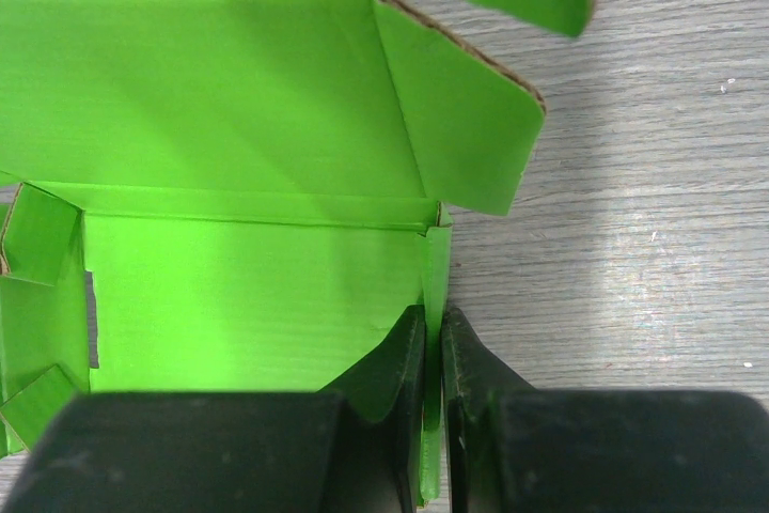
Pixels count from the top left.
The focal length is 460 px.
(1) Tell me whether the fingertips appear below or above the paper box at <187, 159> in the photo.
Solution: below
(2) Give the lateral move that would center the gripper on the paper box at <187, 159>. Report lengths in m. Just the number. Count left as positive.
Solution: +0.060
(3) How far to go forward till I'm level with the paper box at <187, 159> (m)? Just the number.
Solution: 0.011
